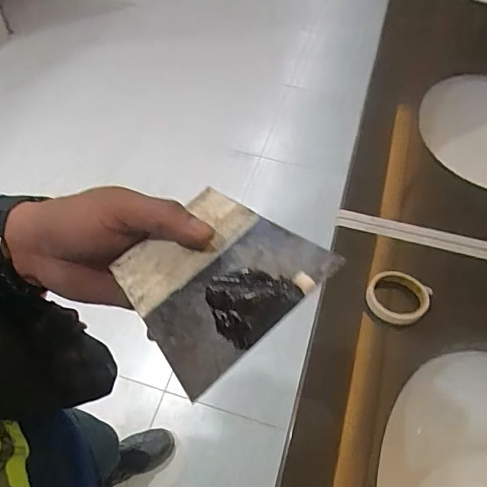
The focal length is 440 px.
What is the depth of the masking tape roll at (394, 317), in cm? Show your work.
Edges: (365, 296), (433, 296)
Real size ≈ 11.0 cm
Apparent size = 433 - 365 = 68 px
Distance from the camera = focal length · real size / apparent size = 440 · 11.0 / 68 = 71.2 cm
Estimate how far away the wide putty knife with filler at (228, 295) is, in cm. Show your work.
Edges: (189, 399), (342, 257)
Real size ≈ 11.9 cm
Apparent size = √((342 - 189)² + (399 - 257)²) = 209 px
Distance from the camera = focal length · real size / apparent size = 440 · 11.9 / 209 = 25.1 cm
